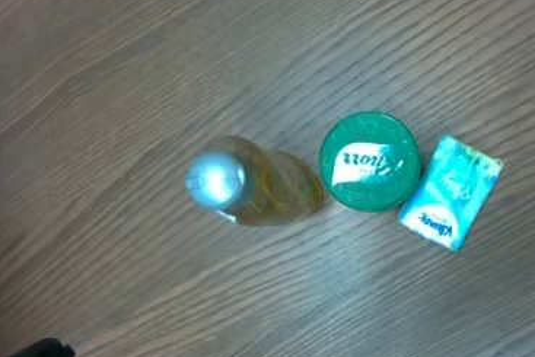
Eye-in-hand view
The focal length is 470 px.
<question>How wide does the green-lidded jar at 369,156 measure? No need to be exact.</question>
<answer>6 cm</answer>
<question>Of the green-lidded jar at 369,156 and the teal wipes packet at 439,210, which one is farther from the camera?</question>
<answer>The teal wipes packet</answer>
